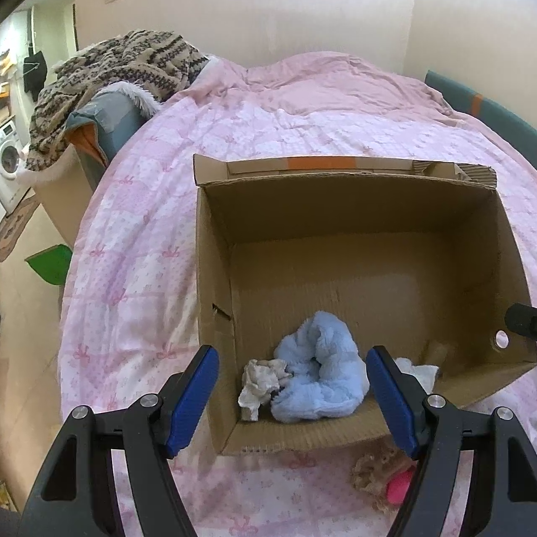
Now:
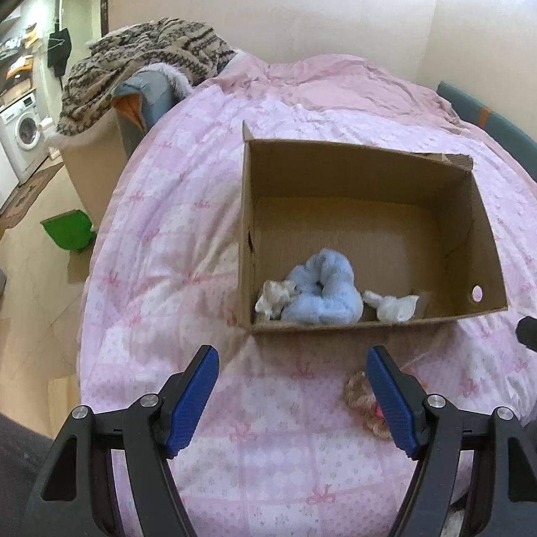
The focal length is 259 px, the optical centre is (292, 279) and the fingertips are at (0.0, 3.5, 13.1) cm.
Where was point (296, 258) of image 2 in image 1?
[285, 322]
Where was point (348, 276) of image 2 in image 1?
[351, 354]
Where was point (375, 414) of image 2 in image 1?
[386, 496]
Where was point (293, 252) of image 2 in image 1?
[280, 314]
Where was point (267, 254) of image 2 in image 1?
[249, 320]
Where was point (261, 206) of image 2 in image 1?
[236, 257]
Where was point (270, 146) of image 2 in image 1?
[232, 189]
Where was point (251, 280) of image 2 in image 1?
[233, 359]
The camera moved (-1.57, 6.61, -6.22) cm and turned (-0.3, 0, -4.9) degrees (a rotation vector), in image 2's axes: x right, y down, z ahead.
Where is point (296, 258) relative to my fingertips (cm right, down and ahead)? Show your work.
Match in image 1: (285, 322)
Lens distortion: small
With the camera's turn undone = (285, 322) rotated by (0.3, 0, 4.9) degrees = (281, 320)
Disparity in y = 320 - 258 = 62 px
Pixels from centre = 320 - 279 = 41 px
Depth = (focal length * move down - pixels from centre * move ahead) / disparity = (259 * 6.61 - 41 * (-6.22)) / 62 = (1711.99 - (-255.02)) / 62 = 1967.01 / 62 = 31.7 cm
Right of the camera = (x - centre x) * depth / focal length = (296 - 292) * 31.7 / 259 = 0.5 cm
Down from the camera = (y - centre y) * depth / focal length = (258 - 279) * 31.7 / 259 = -2.6 cm
From the fingertips = (right, down, depth) - fingertips = (0.5, -2.6, 31.7) - (0.0, 3.5, 13.1) = (0.5, -6.1, 18.6) cm
Would the fingertips close on that exact spot? no
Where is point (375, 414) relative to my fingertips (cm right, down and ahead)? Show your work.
Match in image 1: (386, 496)
Lens distortion: too large to triangulate
Depth by eye ≈ 22.3 cm
Right of the camera ≈ 8.2 cm
Down from the camera ≈ 13.4 cm
From the fingertips = (right, down, depth) - fingertips = (8.2, 13.4, 22.3) - (0.0, 3.5, 13.1) = (8.2, 9.9, 9.2) cm
Would the fingertips close on that exact spot? no
